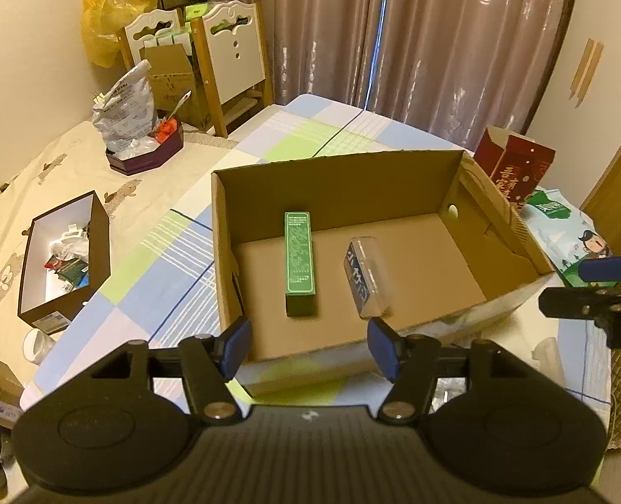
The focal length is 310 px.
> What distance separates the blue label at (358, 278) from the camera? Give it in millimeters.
347 mm
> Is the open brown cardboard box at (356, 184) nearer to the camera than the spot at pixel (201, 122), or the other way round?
The open brown cardboard box at (356, 184)
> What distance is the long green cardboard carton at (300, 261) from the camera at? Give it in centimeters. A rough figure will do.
33 cm
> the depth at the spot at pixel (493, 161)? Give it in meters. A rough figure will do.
0.38 m
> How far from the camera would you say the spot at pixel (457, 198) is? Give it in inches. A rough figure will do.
16 in
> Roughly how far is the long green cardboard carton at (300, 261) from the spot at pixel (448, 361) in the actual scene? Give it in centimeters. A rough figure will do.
25 cm
